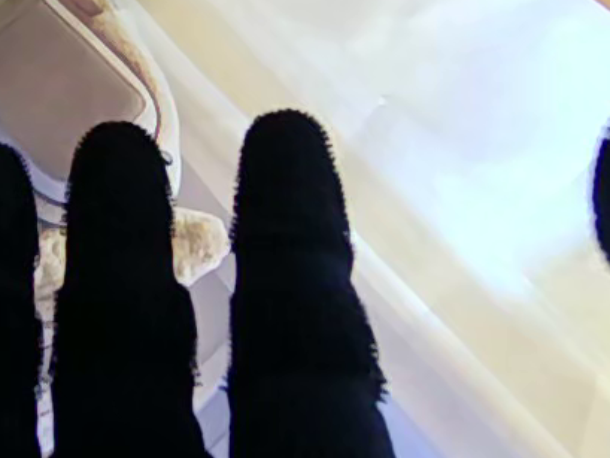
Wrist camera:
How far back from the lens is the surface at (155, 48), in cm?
52.8 cm.
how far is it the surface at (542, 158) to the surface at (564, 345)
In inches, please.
Just about 4.7 in.
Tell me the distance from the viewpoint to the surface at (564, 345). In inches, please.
22.8 in, roughly.
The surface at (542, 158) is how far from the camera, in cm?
The depth is 59.7 cm.
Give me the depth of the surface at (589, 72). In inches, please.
Depth: 24.4 in.
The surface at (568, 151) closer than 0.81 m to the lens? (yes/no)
Yes.
